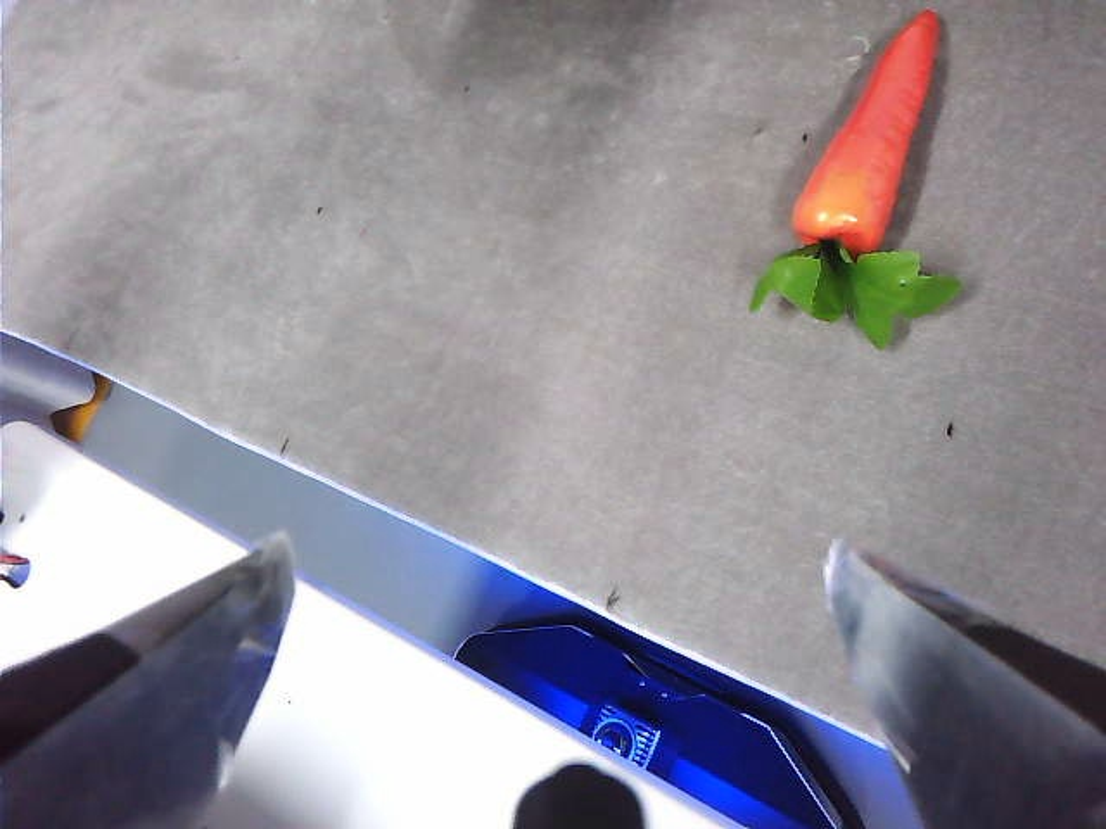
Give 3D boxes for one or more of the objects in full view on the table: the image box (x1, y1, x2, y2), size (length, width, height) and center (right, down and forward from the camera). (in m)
1. orange toy carrot: [750, 10, 961, 349]; [0.170, 0.071, 0.048]; [0.157, -0.110, 0.345] m

